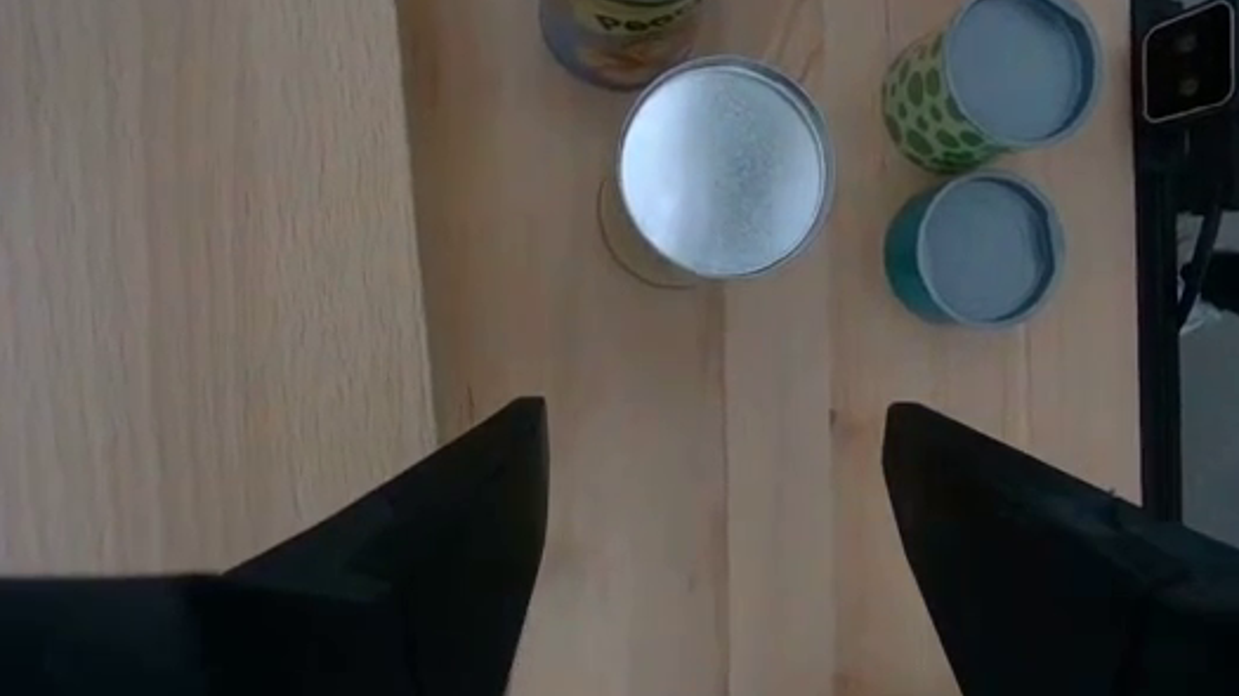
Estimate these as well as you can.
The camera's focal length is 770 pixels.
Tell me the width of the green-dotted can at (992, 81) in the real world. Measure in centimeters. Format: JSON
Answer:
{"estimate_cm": 5.8}
